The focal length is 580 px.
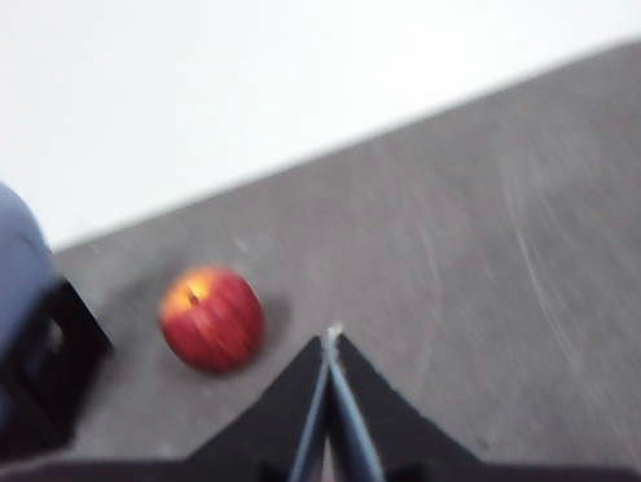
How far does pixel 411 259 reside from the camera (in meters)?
0.489

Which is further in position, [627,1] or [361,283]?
[627,1]

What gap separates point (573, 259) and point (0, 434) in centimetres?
43.8

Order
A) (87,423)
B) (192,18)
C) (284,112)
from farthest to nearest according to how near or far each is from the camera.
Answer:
(284,112), (192,18), (87,423)

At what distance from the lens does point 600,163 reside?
50.9 cm

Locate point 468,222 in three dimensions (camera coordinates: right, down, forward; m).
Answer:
(0.129, -0.016, 0.506)

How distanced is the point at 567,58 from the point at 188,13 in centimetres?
47.5

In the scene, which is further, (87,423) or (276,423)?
(87,423)

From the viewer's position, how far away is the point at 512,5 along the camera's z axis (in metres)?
0.706

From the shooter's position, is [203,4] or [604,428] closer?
[604,428]

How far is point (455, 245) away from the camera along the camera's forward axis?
19.05 inches

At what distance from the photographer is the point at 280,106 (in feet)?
2.481

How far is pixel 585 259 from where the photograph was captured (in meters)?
0.408

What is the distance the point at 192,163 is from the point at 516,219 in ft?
1.518

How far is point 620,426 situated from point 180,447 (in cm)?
27.0

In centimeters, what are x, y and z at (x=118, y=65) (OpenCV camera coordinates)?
(-24.9, -21.7, 72.8)

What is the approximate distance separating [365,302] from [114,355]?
23.9 centimetres

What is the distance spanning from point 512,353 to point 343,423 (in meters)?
0.285

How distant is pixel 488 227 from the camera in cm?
48.8

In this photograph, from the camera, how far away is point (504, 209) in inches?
19.84

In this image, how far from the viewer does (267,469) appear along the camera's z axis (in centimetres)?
6.4

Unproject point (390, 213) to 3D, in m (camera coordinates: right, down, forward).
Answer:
(0.069, -0.027, 0.572)

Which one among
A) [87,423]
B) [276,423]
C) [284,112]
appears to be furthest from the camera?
[284,112]
